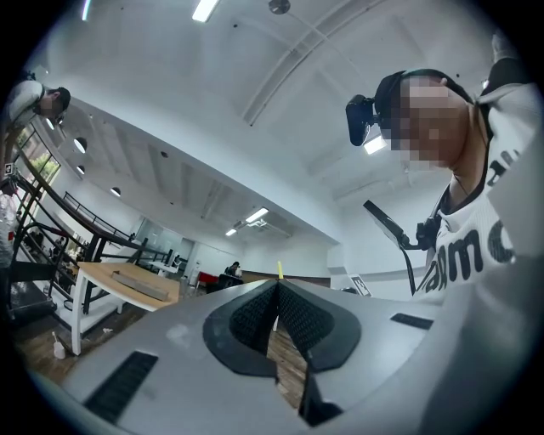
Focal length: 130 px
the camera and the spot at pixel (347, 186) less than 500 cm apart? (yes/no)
yes
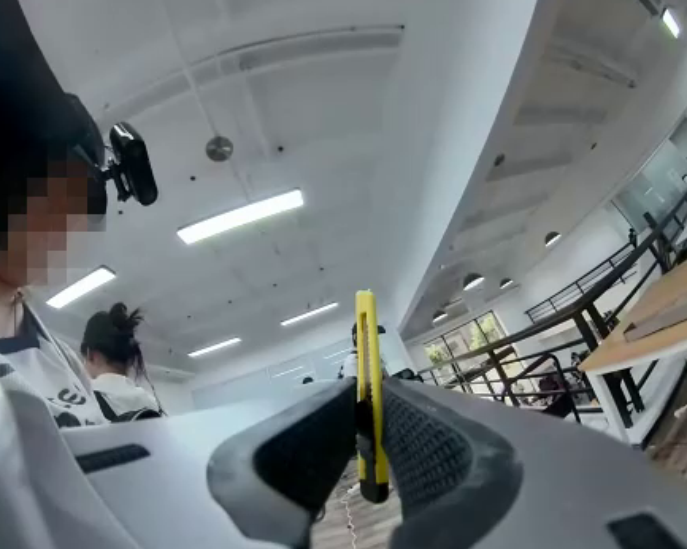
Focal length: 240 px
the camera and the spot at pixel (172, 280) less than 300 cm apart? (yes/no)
no
